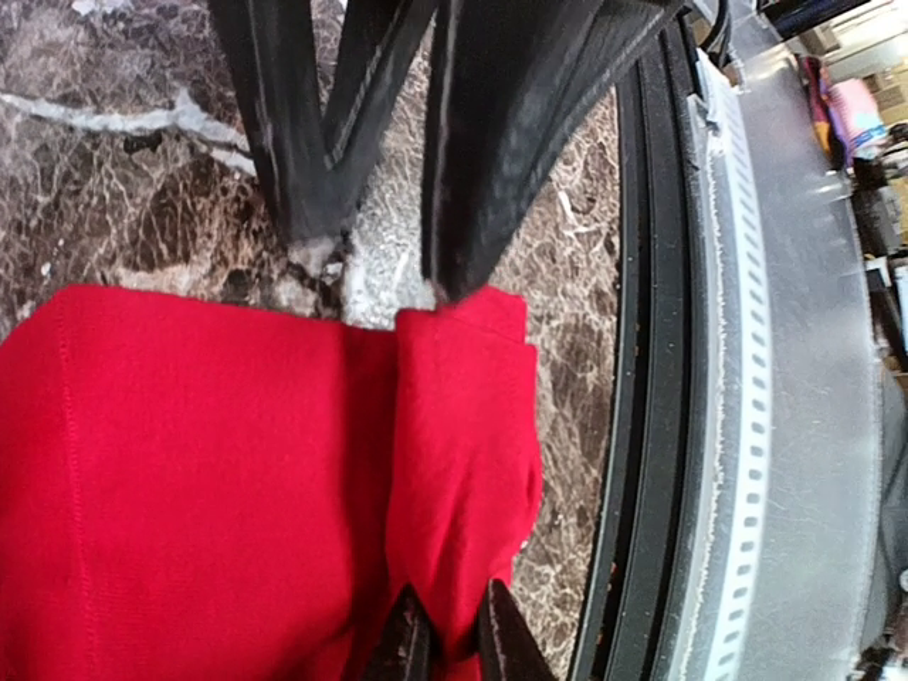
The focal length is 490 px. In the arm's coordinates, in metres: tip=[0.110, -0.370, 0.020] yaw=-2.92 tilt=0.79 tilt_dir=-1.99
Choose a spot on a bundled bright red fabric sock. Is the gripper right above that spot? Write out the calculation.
Bundled bright red fabric sock: pixel (231, 481)
Where the gripper would land: (423, 581)
Error right in the picture ~ -0.042 m
Error up in the picture ~ 0.025 m
Picture right, in the arm's axes = (cos(yaw), sin(yaw)) = (cos(-2.92), sin(-2.92)) = (-0.976, -0.220)
Picture up, in the arm's axes = (-sin(yaw), cos(yaw)) = (0.220, -0.976)
Move = error right * picture right + error up * picture up = -0.042 * (-0.976, -0.220) + 0.025 * (0.220, -0.976) = (0.046, -0.015) m
Goal = tip + move = (0.110, -0.370) + (0.046, -0.015) = (0.156, -0.385) m
Length of the move = sqrt(0.046**2 + (-0.015)**2) = 0.048 m
Lined up (within 0.02 m)? 0.048 >= 0.02, so no
